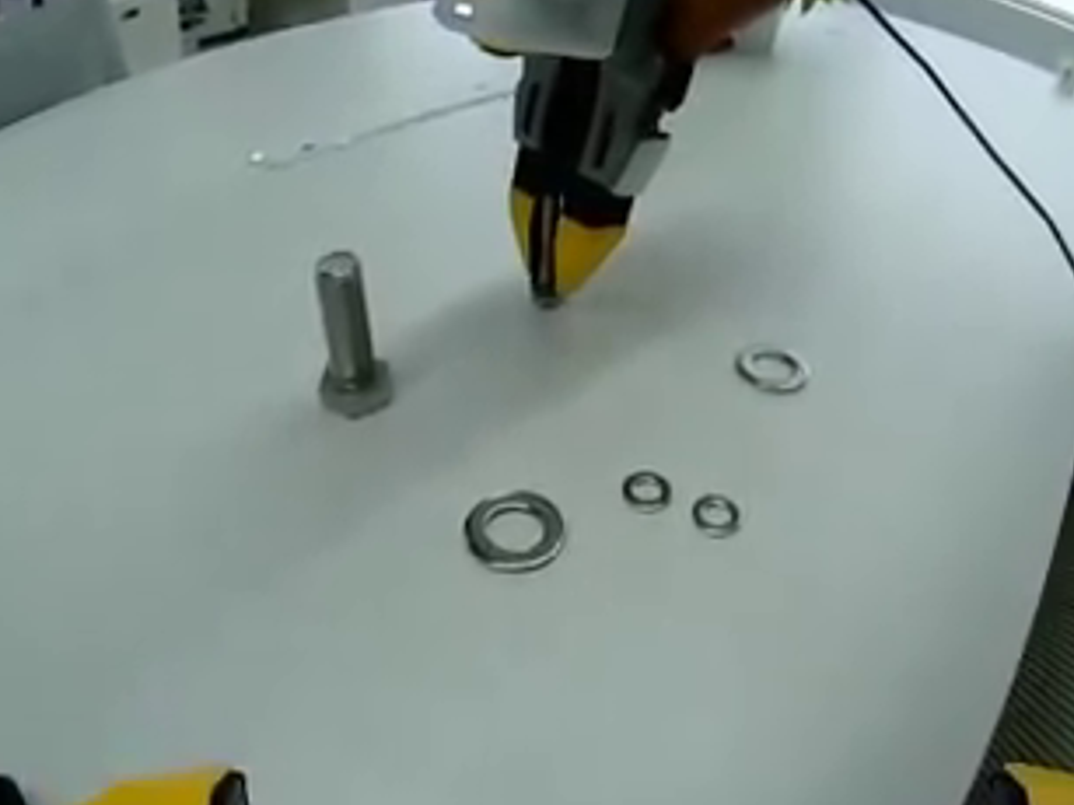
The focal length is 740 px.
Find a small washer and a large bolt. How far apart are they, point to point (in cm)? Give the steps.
Small washer: pixel (530, 505), depth ~ 26.9 cm
Large bolt: pixel (358, 383), depth ~ 29.5 cm
Offset across the image ~ 8.9 cm
Depth offset = 29.5 - 26.9 = 2.6 cm
Straight-line distance = sqrt(offset across the image**2 + depth offset**2) = sqrt(8.9**2 + 2.6**2) = 9.3 cm
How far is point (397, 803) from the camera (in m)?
0.182
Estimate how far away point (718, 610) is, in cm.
24.0
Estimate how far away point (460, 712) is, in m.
0.205
